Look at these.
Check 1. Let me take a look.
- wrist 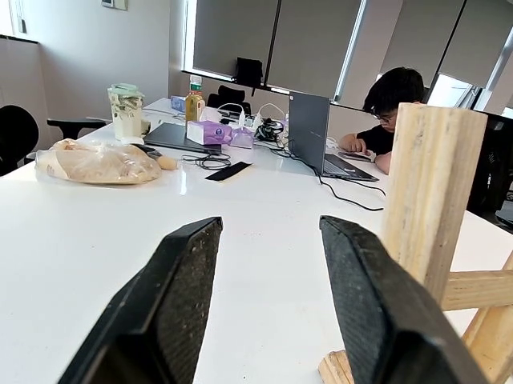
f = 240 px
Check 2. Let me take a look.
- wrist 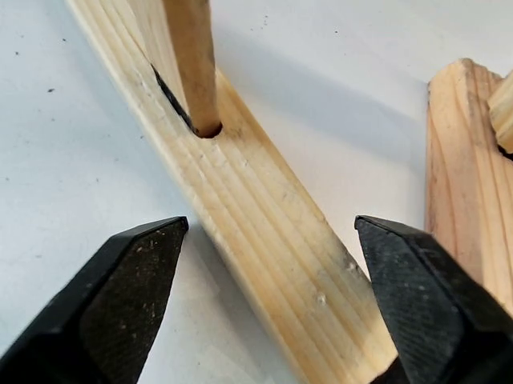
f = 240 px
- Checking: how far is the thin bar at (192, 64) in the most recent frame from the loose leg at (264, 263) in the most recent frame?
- 6.3 centimetres
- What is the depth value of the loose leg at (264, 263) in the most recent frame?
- 8.3 centimetres
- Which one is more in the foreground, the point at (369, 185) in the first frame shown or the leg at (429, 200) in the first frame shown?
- the leg at (429, 200) in the first frame shown
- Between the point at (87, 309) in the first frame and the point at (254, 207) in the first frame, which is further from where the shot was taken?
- the point at (254, 207) in the first frame
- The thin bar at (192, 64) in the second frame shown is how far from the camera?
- 6.5 centimetres
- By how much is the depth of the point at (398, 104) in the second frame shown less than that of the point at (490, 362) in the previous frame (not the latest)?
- 4.3 centimetres
